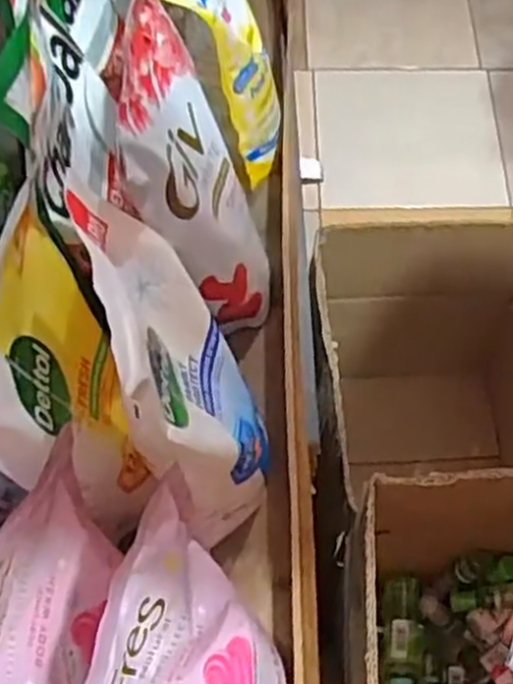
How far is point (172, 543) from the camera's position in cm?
29.3

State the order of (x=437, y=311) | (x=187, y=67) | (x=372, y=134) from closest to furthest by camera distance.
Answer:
1. (x=187, y=67)
2. (x=437, y=311)
3. (x=372, y=134)

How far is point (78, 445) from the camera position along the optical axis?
39.0 cm

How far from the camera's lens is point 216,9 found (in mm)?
540

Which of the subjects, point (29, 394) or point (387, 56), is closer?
point (29, 394)

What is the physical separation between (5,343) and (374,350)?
0.760m

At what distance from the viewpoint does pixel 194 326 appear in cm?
41.4

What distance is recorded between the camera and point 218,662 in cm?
33.2

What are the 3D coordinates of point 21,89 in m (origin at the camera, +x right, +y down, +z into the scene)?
(-0.102, -0.109, 0.370)

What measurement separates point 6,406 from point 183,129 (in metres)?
0.201

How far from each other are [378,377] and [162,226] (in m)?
0.713

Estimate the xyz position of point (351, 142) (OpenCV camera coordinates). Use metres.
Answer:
(0.211, -0.427, 1.734)

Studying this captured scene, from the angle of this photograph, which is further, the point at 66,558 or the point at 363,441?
the point at 363,441

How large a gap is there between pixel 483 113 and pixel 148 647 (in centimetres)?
166.6

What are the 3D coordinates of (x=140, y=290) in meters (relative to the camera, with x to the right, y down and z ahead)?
(-0.056, -0.024, 0.394)

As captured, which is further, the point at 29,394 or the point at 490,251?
the point at 490,251

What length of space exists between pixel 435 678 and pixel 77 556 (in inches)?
18.07

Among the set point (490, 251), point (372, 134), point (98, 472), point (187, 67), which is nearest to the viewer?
point (98, 472)

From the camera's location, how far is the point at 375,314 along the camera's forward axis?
1.012 meters

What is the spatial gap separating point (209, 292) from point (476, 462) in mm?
683

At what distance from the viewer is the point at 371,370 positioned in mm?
1086

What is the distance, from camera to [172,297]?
0.407 metres

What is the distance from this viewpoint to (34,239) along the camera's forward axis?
1.279 feet
